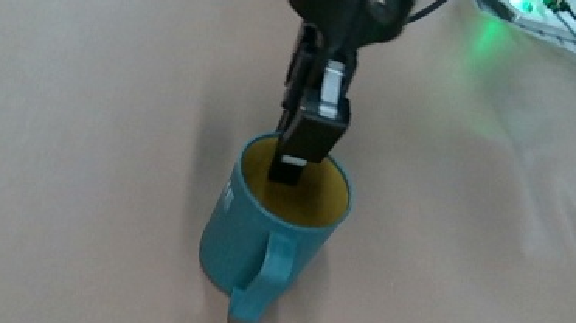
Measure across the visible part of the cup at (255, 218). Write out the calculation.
Actual size ~ 7.0 cm
Endpoints: (222, 192), (308, 261)
Size in pixels = sqrt((308 - 222)**2 + (261 - 192)**2) = 110 px
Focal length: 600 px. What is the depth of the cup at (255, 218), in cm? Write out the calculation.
Distance = focal length * actual size / size in pixels = 600 * 7.0 / 110 = 38.2 cm
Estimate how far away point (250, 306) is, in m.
0.387
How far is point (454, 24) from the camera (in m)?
0.866
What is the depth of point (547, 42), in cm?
95.5
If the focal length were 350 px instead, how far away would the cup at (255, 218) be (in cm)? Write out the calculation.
Distance = focal length * actual size / size in pixels = 350 * 7.0 / 110 = 22.3 cm
